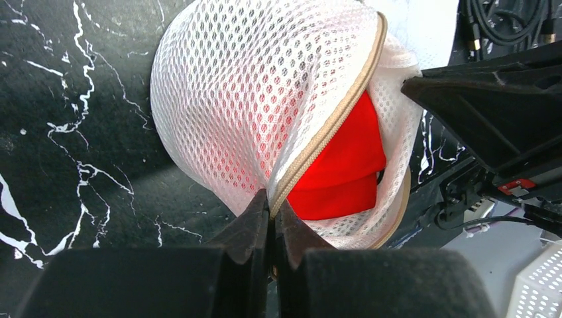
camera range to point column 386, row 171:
0.21m
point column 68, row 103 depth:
0.18m
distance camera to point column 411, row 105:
0.20m
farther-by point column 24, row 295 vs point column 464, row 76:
0.03m
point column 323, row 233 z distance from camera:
0.20m
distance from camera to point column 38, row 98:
0.17m
